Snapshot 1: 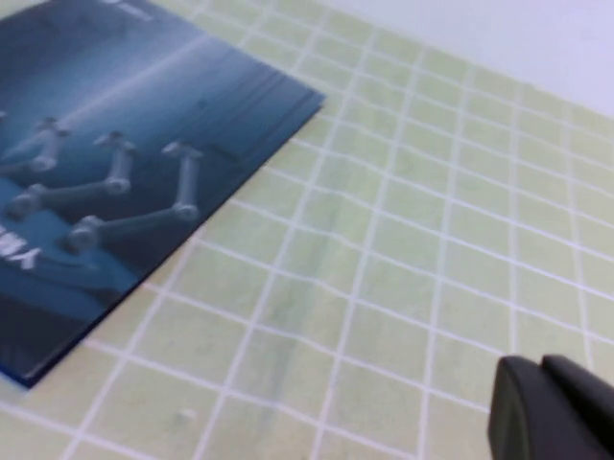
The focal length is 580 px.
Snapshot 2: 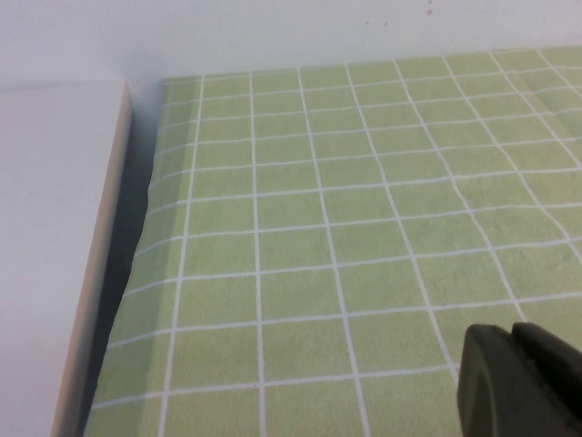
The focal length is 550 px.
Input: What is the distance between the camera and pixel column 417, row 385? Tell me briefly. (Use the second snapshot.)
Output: Around 29.4 centimeters.
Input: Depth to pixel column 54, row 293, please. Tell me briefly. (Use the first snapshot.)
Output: Pixel column 54, row 293 sits about 27.2 centimeters away.
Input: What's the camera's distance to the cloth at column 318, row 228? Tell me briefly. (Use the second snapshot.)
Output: That's 39.4 centimeters.
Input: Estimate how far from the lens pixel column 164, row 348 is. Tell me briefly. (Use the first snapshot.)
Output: Around 27.4 centimeters.
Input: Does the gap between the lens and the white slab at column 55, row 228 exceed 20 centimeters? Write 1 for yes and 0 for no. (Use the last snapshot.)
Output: 1
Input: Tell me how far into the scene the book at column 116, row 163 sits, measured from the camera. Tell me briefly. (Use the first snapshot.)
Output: 33.9 centimeters.
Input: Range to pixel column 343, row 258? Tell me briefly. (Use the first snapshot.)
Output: Estimated at 34.4 centimeters.
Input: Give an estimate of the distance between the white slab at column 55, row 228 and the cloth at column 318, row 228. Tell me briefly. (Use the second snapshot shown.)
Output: About 19.3 centimeters, straight-line.
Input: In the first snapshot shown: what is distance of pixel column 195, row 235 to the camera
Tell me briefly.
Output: Approximately 32.5 centimeters.
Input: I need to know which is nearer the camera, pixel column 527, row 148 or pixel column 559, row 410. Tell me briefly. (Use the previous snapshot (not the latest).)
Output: Pixel column 559, row 410 is closest.
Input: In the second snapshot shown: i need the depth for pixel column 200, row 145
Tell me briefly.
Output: Roughly 48.7 centimeters.
